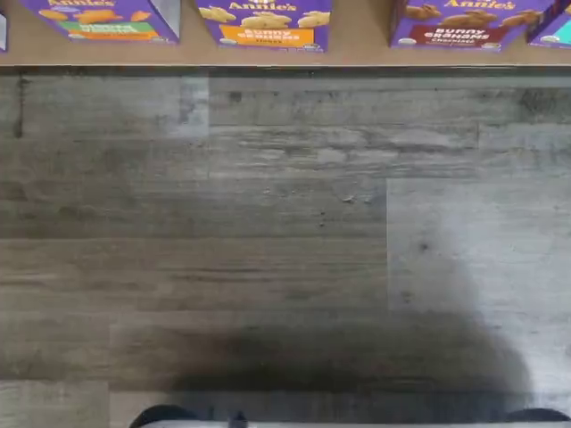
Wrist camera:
Q1. Camera-to-point at [556, 363] range?
A1. 737 millimeters

Q2. distance camera the point at [329, 37]
A2. 683 millimeters

Q3. What's the range from the camera to the point at [71, 129]?
A3. 759 millimeters

Q4. For this image, determine the depth of the point at [549, 227].
A4. 737 millimeters

